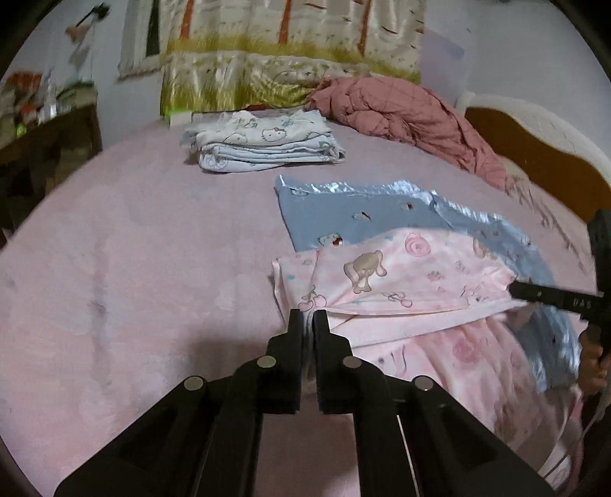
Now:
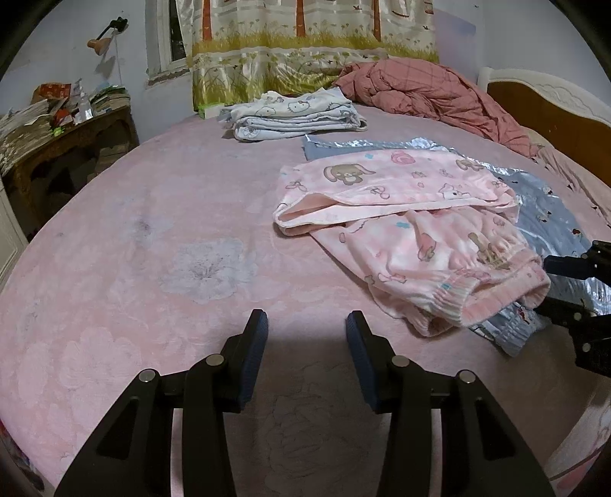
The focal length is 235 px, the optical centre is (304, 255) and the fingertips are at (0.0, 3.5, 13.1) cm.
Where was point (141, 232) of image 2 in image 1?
[96, 321]
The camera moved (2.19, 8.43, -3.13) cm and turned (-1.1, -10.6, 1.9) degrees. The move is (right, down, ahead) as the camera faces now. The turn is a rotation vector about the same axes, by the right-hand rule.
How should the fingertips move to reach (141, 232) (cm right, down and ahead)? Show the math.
In image 1: (96, 321)
Lens distortion: too large to triangulate
Depth: about 20.9 cm
Right of the camera: about -17.6 cm
Down from the camera: about -2.5 cm
From the fingertips = (right, down, depth) - fingertips = (-17.6, -2.5, 20.9) - (0.0, 3.5, 13.1) = (-17.6, -6.0, 7.8) cm
Between the fingers? no
